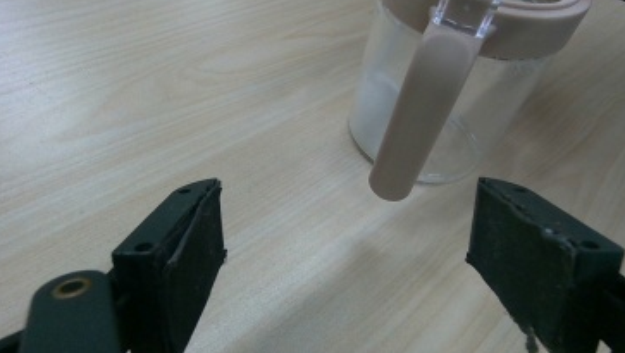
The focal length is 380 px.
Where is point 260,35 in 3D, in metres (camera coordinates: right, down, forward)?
(-0.037, -0.101, 0.268)

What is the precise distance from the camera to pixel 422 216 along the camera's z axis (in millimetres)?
180

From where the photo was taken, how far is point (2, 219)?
0.508 feet

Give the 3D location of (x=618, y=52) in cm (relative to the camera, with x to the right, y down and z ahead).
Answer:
(26.5, -10.7, 31.5)

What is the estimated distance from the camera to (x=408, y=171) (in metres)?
0.140

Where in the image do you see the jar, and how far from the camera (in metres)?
[448,97], 0.118 metres

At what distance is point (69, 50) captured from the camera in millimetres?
232

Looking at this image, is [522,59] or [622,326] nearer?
[622,326]

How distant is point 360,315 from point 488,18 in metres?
0.113

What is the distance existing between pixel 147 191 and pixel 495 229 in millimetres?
145

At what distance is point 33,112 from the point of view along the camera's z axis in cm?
19.5

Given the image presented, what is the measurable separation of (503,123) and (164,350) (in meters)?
0.164

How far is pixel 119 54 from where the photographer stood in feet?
0.771

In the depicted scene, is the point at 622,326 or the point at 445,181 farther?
the point at 445,181

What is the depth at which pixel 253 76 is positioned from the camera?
0.235 meters

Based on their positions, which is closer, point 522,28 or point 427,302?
point 522,28

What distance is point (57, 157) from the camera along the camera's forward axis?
178 mm

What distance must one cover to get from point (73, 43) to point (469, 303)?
269mm
